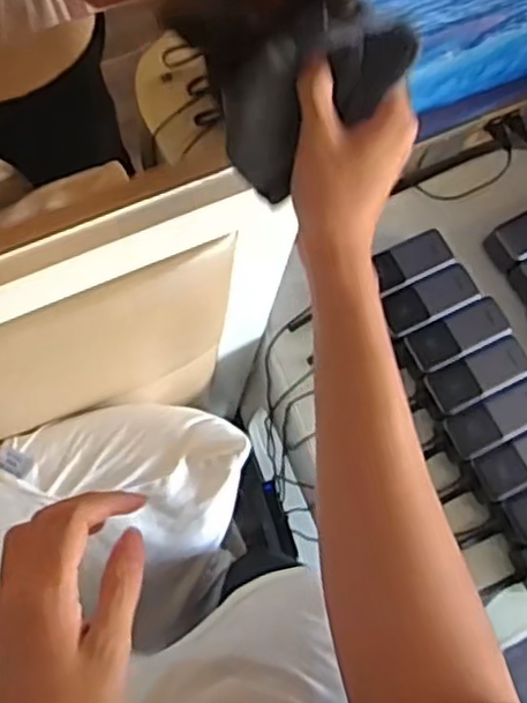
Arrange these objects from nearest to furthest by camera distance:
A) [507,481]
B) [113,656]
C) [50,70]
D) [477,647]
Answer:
[113,656] < [477,647] < [50,70] < [507,481]

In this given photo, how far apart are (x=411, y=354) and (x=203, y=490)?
33.9 centimetres

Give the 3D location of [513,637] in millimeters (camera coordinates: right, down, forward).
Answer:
(272, 309, 898)

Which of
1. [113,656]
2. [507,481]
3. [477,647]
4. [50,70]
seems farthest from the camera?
[507,481]

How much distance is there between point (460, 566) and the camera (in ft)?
1.322

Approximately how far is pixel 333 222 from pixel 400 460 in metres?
0.129

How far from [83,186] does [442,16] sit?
0.405m

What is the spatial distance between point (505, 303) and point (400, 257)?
0.163m

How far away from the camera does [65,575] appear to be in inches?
14.34

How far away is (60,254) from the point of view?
1.764 ft

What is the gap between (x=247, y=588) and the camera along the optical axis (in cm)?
69.1

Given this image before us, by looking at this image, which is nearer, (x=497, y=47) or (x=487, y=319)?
(x=497, y=47)

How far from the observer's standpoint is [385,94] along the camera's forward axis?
0.418 meters

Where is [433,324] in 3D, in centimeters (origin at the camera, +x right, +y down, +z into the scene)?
(20.6, -3.6, 95.8)

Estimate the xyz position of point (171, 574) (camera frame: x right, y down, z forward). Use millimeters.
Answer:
(-96, 223, 800)

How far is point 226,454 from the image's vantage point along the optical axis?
2.384 feet

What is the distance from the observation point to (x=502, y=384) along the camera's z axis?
36.76 inches

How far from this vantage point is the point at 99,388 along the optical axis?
831 millimetres

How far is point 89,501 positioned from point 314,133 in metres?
0.230

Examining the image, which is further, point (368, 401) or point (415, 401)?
point (415, 401)

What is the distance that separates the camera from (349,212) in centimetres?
41.1

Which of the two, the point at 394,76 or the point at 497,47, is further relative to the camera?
the point at 497,47

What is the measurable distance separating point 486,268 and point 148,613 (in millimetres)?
612
